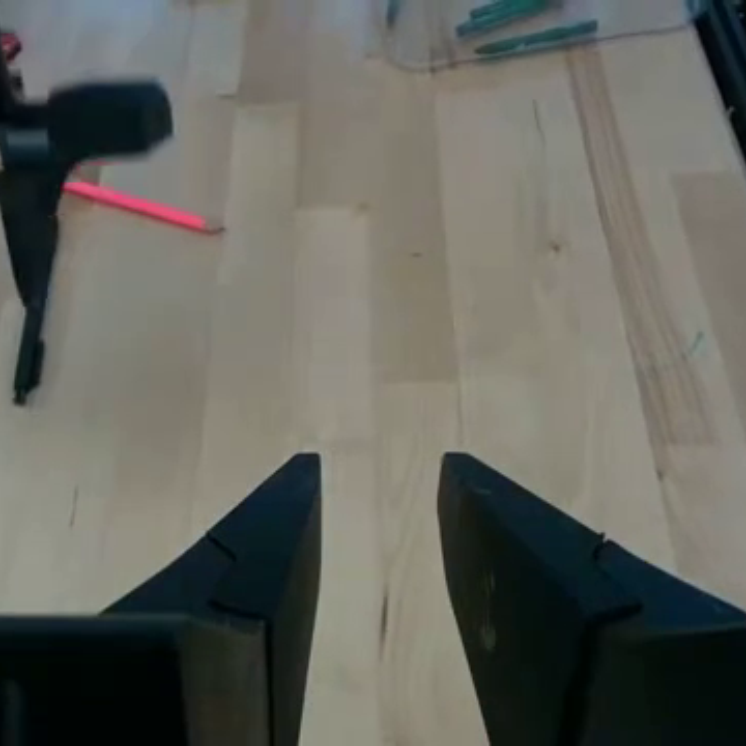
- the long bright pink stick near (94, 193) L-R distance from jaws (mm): 168 left
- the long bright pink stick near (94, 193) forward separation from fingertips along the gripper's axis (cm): 38.3
